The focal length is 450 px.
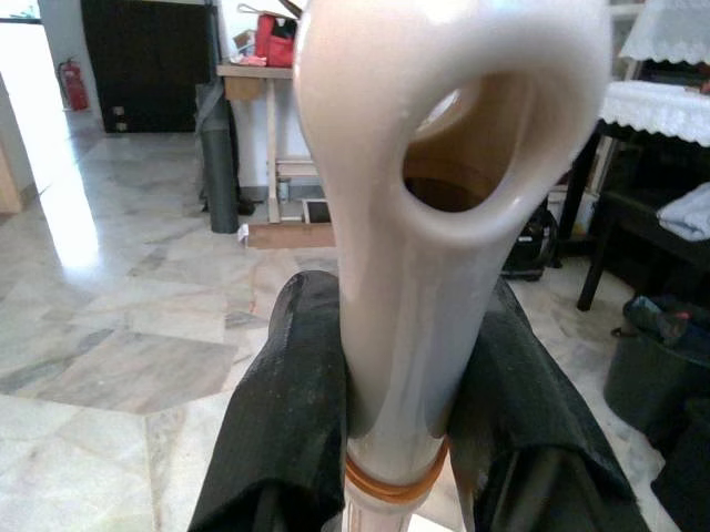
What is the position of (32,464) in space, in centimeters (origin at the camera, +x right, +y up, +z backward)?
(-69.4, -42.7, -95.8)

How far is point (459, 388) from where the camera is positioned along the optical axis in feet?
0.24

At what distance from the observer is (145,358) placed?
1.26 m

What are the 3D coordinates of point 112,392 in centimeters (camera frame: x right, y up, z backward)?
(-62.9, -32.8, -114.4)

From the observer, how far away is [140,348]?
129.6 centimetres

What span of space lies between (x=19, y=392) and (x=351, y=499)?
4.465ft

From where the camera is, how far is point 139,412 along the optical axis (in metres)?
1.09

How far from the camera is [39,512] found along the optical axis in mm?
874

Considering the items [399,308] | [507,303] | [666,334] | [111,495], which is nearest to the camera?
[399,308]

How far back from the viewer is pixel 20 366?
1.20 meters

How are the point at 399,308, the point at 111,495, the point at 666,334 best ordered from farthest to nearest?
the point at 666,334 → the point at 111,495 → the point at 399,308

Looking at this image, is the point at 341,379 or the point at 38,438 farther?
the point at 38,438

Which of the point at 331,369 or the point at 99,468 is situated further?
the point at 99,468

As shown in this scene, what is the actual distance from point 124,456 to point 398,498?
1101 mm

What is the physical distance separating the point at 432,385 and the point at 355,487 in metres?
0.04

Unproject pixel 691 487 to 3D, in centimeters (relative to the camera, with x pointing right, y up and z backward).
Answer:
(65.2, -44.1, -89.6)

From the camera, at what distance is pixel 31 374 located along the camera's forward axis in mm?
1182

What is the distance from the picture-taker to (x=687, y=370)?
3.305ft

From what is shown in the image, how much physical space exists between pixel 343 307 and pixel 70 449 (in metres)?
1.20

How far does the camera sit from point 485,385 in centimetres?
6.7

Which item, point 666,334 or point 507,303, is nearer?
point 507,303

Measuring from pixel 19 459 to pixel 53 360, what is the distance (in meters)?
0.33

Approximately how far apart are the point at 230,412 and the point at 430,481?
50 mm
